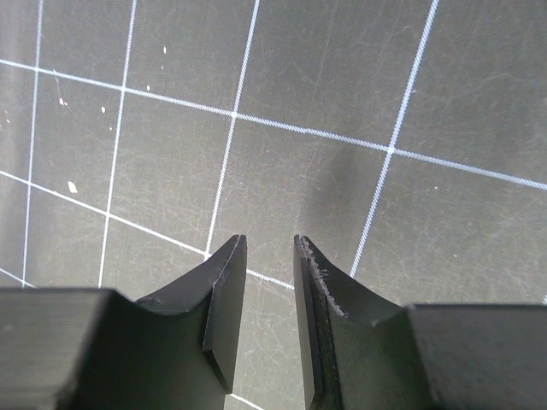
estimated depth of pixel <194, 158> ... 25.4 centimetres
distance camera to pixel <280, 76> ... 22.1 centimetres
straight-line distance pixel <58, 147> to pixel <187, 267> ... 16.9 centimetres
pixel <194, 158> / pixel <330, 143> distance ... 10.4 centimetres
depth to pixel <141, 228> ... 28.2 centimetres
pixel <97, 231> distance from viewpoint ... 30.2 centimetres
